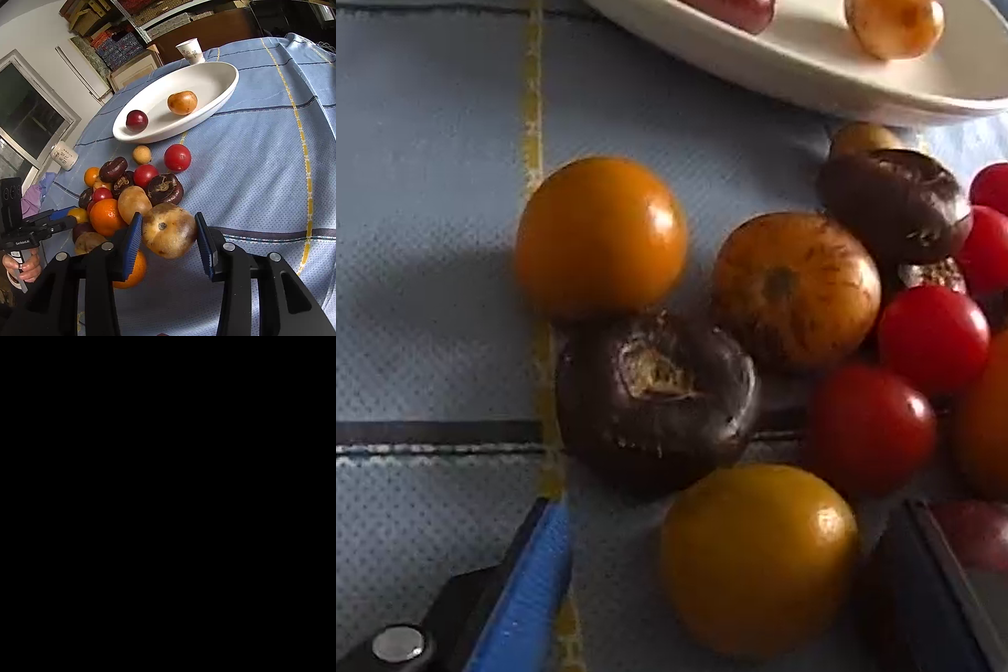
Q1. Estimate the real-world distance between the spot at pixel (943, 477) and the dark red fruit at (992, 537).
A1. 1.7 in

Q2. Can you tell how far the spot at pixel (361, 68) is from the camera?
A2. 7.5 in

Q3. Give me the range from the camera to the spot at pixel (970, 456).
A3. 6.1 in

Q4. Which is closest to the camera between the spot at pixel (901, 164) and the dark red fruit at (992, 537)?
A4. The dark red fruit at (992, 537)

